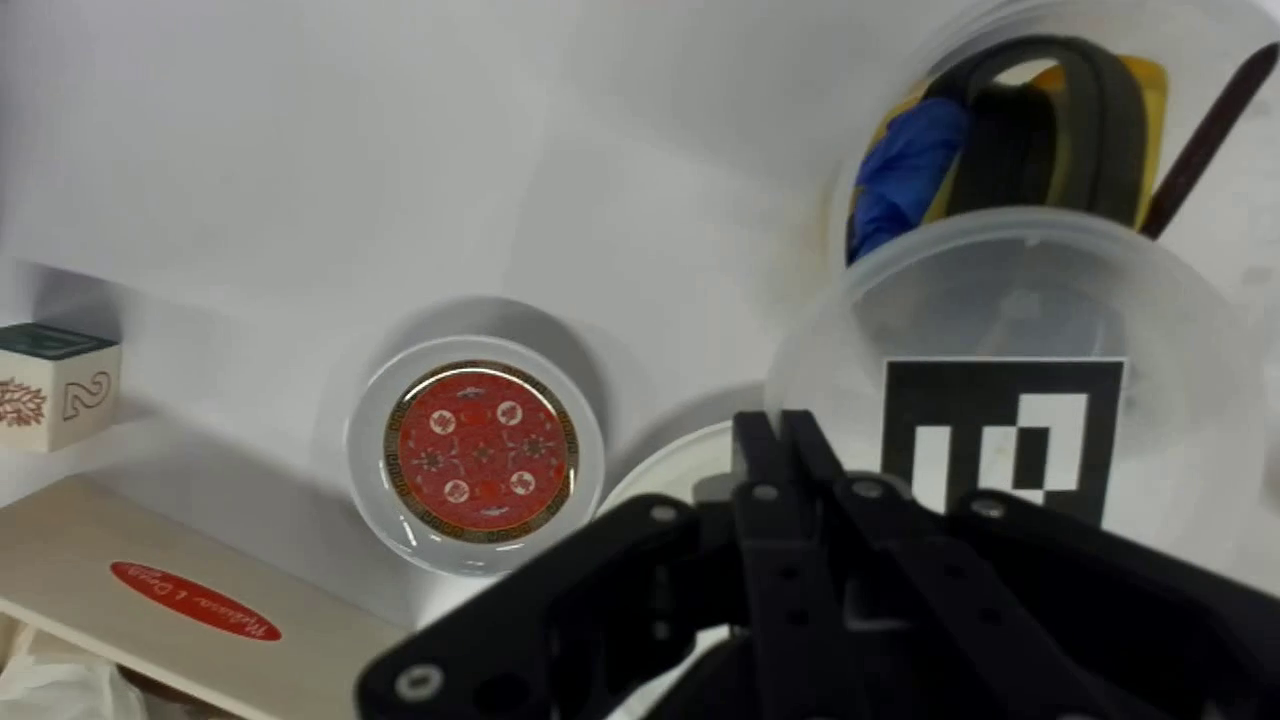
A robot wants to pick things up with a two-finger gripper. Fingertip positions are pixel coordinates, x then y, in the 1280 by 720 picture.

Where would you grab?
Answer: [[373, 358], [556, 537]]

